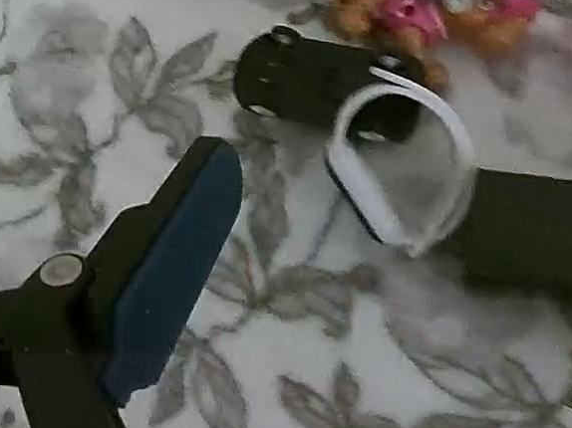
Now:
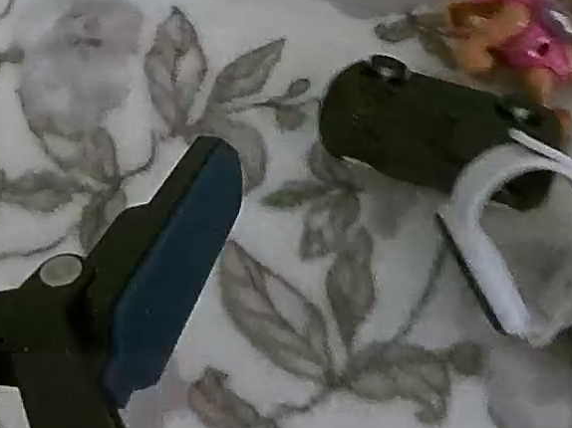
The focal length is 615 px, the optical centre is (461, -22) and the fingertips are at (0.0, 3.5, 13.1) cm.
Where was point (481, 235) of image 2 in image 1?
[352, 157]
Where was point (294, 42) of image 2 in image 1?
[224, 33]
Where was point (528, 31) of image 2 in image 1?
out of view
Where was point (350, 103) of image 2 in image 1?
[256, 67]
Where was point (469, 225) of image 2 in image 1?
[340, 148]
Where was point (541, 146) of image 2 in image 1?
[397, 78]
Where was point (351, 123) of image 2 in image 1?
[257, 82]
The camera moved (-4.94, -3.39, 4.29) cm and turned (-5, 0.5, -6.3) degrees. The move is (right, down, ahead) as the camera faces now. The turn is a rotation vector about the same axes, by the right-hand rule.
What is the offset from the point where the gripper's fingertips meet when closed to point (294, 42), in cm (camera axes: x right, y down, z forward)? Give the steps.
Match in image 1: (224, 33)
Lens distortion: large, but it mostly cancels out here
With the camera's turn undone = (224, 33) rotated by (5, -0.5, 6.3) degrees = (217, -47)
Disparity in y = -47 - 42 = -89 px
Pixels from centre = -47 - (-22) = -25 px
Depth = (focal length × move down - pixels from centre × move ahead) / disparity = (615 × (-3.39) - (-25) × 4.29) / (-89) = (-2084.85 - (-107.25)) / (-89) = -1977.6 / (-89) = 22.2 cm
Right of the camera ≈ -6.2 cm
Down from the camera ≈ 2.4 cm
Offset = (right, down, depth) - fingertips = (-6.2, 2.4, 22.2) - (0.0, 3.5, 13.1) = (-6.2, -1.1, 9.1) cm
Between the fingers? no
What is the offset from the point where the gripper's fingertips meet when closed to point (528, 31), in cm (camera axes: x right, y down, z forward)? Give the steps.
Match in image 1: out of view, so can't triangulate
Depth by eye ≈ 19.6 cm
Right of the camera = (x - centre x) × depth / focal length = (528 - 461) × 19.6 / 615 = 2.1 cm
Down from the camera = (y - centre y) × depth / focal length = (31 - (-22)) × 19.6 / 615 = 1.7 cm
Offset = (right, down, depth) - fingertips = (2.1, 1.7, 19.6) - (0.0, 3.5, 13.1) = (2.1, -1.8, 6.5) cm
Between the fingers? no
